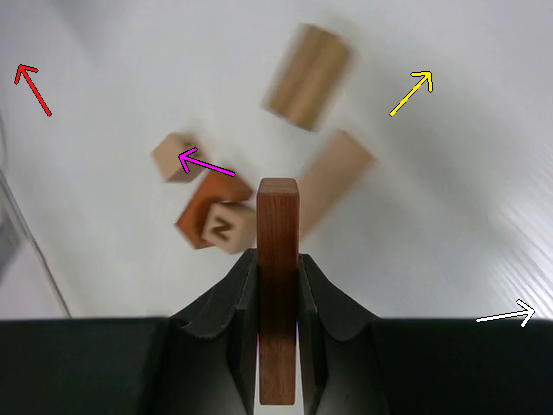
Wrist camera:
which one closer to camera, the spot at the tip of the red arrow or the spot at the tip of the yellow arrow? the spot at the tip of the yellow arrow
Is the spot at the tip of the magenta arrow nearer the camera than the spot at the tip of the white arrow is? no
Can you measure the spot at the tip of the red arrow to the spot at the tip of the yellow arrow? 50.1 cm
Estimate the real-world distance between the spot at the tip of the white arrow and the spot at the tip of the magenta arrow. 25.7 cm
